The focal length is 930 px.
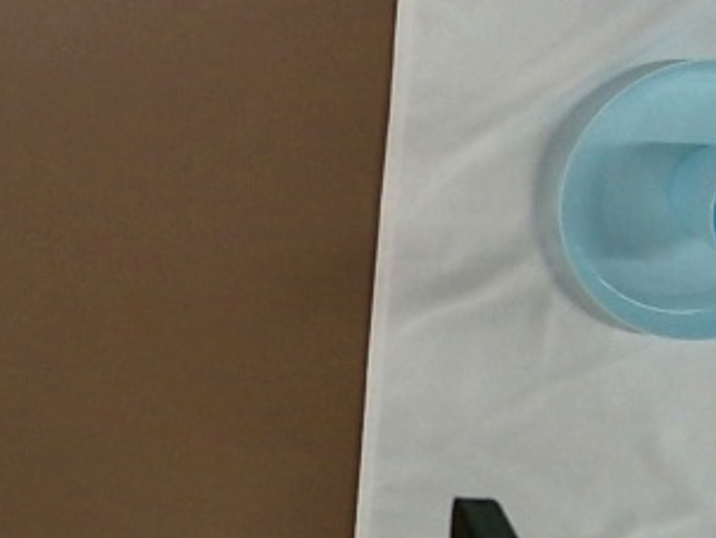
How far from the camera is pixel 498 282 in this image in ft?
2.11

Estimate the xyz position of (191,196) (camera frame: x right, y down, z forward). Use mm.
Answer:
(-113, -49, 614)

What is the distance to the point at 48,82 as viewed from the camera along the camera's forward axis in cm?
58.7

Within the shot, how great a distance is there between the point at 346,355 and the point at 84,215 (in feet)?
0.67

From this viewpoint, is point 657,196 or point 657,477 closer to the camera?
point 657,196

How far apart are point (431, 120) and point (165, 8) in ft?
0.62

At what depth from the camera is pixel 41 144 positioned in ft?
1.96

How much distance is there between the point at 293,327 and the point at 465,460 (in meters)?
0.16

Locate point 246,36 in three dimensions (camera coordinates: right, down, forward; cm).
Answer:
(-7.3, -15.1, 58.9)

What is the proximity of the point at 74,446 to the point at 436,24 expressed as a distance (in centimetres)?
38.7

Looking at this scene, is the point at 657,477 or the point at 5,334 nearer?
the point at 5,334

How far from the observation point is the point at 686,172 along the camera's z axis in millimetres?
614

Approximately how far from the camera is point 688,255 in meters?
0.64

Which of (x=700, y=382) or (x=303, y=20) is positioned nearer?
(x=303, y=20)

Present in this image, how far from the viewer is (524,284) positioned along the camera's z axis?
25.42 inches

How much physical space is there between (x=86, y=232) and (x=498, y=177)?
0.917ft

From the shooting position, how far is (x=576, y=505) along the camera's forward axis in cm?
69.3

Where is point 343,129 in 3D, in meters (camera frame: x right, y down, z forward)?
(-0.011, -0.092, 0.610)

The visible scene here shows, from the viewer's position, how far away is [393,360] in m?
0.65

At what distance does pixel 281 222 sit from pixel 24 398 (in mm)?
225

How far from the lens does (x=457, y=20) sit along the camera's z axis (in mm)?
596

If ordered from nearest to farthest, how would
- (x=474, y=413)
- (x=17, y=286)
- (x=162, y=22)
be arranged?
(x=162, y=22)
(x=17, y=286)
(x=474, y=413)

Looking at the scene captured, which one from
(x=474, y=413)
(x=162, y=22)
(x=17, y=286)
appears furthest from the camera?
(x=474, y=413)
